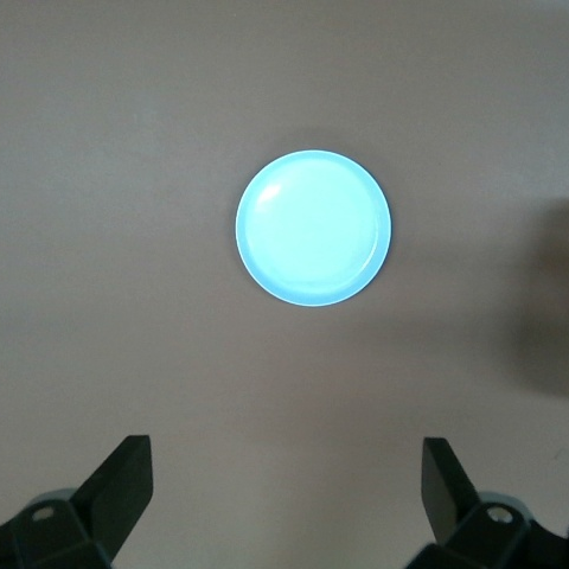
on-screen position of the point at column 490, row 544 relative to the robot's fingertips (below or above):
Below.
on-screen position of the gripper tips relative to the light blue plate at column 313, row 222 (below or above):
Below.
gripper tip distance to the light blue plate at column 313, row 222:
42.5 centimetres.
